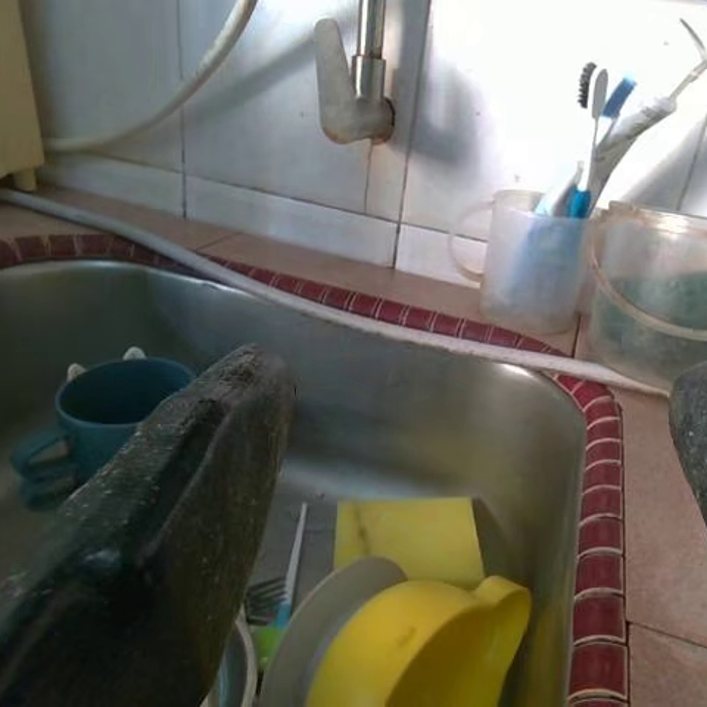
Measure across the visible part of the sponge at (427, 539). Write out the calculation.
Physical size ≈ 9.5 cm
Edge pixels: (336, 533), (479, 543)
Size in the image = sqrt((479 - 336)^2 + (543 - 533)^2) = 143 px
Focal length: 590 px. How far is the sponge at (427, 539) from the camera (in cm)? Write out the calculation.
Depth = focal length * physical size / size in the image = 590 * 9.5 / 143 = 39.2 cm
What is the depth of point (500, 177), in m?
0.43
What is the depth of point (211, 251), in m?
0.45
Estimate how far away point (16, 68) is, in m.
0.46
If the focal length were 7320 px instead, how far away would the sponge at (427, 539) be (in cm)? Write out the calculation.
Depth = focal length * physical size / size in the image = 7320 * 9.5 / 143 = 486.3 cm
